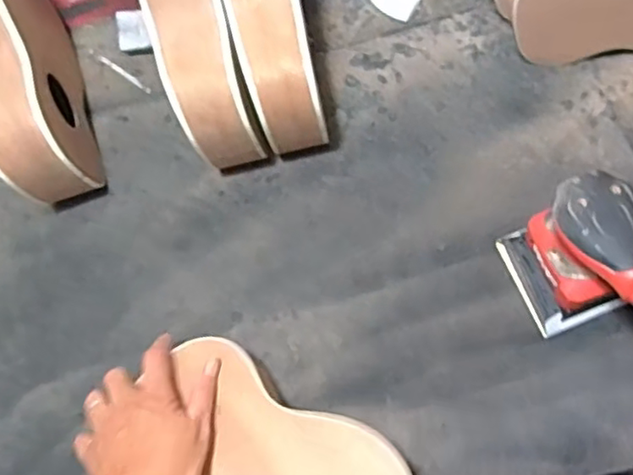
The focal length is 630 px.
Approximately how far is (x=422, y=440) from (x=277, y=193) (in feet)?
1.000

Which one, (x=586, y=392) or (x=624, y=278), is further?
(x=586, y=392)

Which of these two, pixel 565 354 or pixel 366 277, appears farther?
pixel 366 277

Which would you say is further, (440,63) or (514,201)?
(440,63)

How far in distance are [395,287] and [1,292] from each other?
0.410 metres

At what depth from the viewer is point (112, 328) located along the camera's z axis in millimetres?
669

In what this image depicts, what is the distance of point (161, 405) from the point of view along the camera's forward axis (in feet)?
1.719

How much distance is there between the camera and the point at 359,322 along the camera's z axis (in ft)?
2.058

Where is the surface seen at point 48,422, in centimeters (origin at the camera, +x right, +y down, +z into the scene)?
(-25.1, 17.7, 63.9)

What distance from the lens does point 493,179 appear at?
2.166 ft

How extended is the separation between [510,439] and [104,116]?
581 millimetres

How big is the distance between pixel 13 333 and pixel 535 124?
1.933 feet

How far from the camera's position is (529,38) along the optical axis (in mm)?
669

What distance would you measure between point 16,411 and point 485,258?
0.481m

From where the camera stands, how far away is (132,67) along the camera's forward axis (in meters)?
0.814

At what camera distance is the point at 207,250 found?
2.257 ft

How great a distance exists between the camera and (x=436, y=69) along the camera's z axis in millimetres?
727

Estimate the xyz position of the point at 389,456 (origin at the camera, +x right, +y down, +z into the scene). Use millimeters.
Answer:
(61, 176, 502)

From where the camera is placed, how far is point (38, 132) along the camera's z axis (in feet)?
2.025

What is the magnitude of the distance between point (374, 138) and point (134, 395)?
14.36 inches

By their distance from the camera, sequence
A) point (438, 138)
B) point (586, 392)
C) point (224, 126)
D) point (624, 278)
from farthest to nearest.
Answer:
1. point (438, 138)
2. point (224, 126)
3. point (586, 392)
4. point (624, 278)

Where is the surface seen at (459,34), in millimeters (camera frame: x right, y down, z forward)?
(174, -243, 747)

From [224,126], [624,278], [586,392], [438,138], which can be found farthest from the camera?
[438,138]
